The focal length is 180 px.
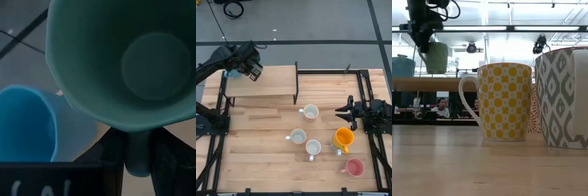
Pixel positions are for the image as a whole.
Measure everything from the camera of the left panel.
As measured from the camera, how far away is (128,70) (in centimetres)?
13.2

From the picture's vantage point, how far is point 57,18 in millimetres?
88

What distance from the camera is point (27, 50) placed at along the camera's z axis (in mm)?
1557

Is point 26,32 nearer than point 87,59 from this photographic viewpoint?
No

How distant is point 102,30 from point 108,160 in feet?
0.264

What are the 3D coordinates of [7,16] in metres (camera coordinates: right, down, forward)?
(-0.788, -0.720, 1.672)

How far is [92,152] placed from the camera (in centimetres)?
6.8

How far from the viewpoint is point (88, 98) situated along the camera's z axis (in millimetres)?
87

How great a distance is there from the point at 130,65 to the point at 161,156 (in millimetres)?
78

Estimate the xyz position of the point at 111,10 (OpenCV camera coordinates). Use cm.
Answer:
(0.8, -5.2, 10.5)

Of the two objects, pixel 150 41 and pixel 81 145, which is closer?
pixel 150 41

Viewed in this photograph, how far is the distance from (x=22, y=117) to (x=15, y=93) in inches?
1.60

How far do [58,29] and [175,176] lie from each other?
3.24 inches

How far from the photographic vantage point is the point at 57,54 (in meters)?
0.087

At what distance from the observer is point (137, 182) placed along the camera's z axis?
0.677 ft

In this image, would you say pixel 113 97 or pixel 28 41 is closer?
pixel 113 97

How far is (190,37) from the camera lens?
105 millimetres
